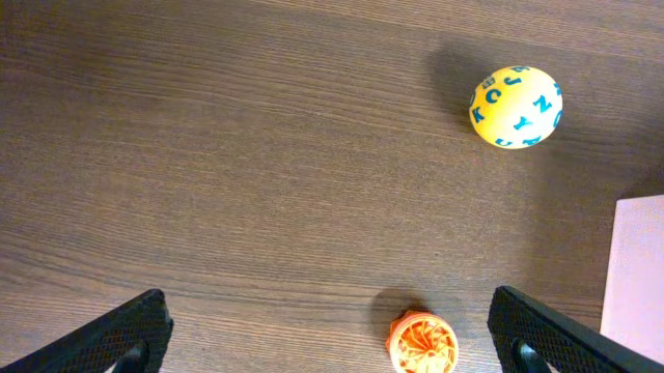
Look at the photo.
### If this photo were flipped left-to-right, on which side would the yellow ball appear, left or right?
Left

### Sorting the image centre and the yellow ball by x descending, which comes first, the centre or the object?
The object

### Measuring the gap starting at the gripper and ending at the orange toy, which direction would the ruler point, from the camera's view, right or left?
Right

